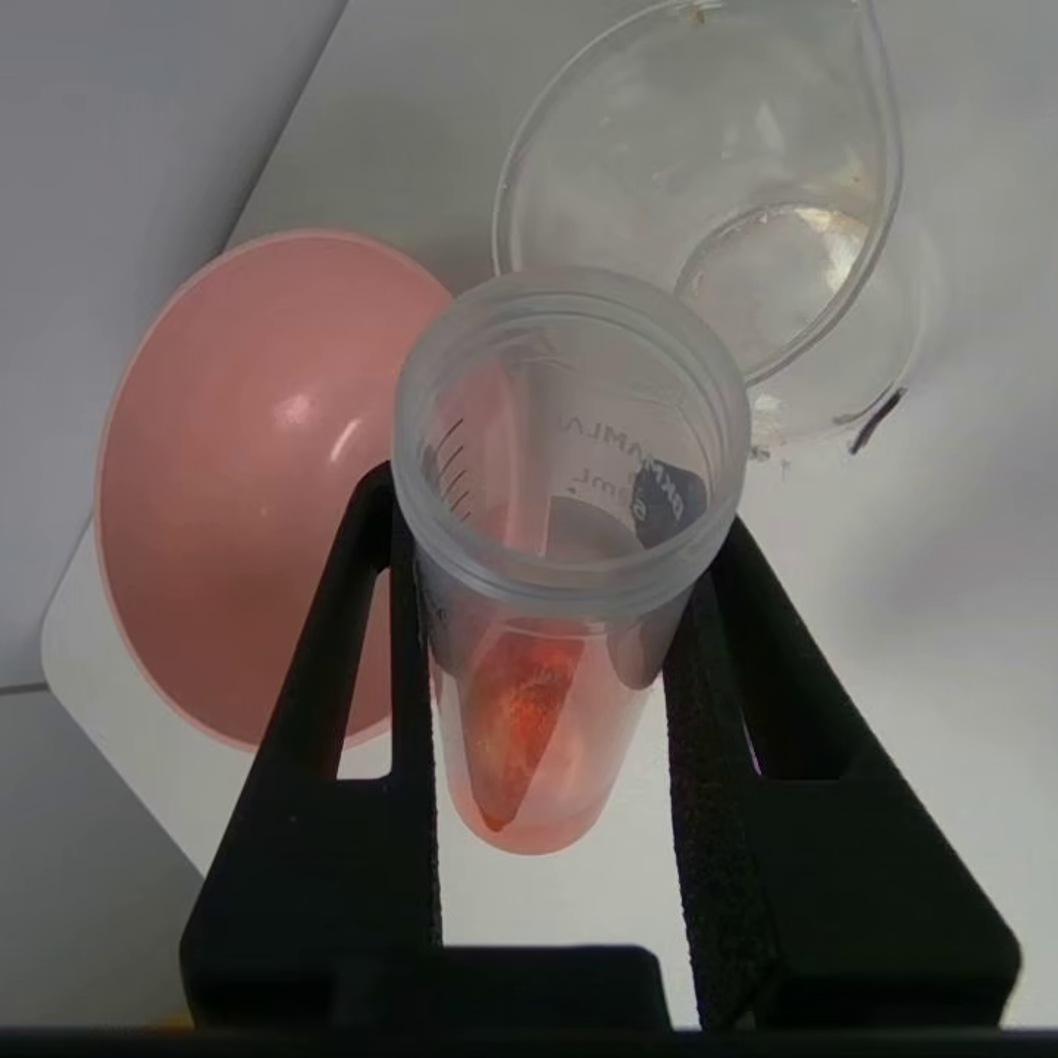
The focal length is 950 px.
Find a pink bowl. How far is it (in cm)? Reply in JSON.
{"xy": [250, 413], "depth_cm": 33.0}
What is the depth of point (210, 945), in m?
0.066
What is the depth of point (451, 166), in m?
0.335
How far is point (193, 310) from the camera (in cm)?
29.6
